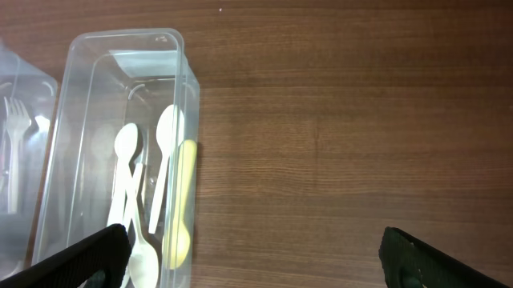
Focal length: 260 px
Q: How far do I shift left or right to line up with the yellow spoon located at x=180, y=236, in centimetres? Tell me briefly.
A: For the yellow spoon: 9.0cm to the left.
Q: Say whether the white handle located at x=155, y=197 is left of the gripper. (yes/no)
A: yes
Q: How far to go forward till I'm level with the white handle located at x=155, y=197, in centimetres? Tell me briefly.
A: It's 20.8cm.
Q: If the gripper moves 10cm in the direction it points, is it still short of the yellow spoon, or not? (yes/no)
A: yes
